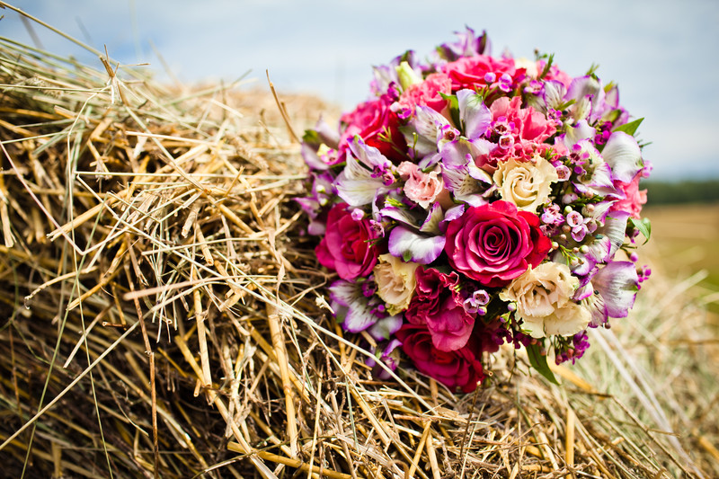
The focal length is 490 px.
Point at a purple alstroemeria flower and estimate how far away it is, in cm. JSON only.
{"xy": [364, 174], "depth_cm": 36.0}
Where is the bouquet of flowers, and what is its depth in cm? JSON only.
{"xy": [479, 209], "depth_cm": 31.3}
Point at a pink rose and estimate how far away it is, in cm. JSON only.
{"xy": [495, 243], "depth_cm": 31.3}
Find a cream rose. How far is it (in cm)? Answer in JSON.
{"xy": [547, 301], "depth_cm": 31.4}
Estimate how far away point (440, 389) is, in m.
0.368
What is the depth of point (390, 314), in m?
0.352
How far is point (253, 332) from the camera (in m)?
0.363
